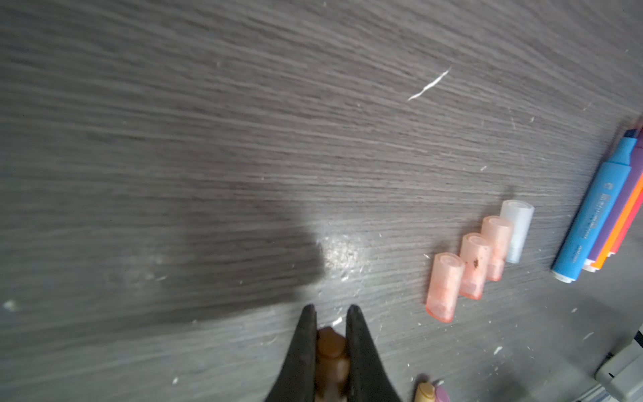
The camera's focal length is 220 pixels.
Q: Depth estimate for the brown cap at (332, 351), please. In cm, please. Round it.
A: 8
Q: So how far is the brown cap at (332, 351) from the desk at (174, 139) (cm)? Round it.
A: 8
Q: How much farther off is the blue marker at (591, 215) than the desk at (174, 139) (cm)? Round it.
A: 11
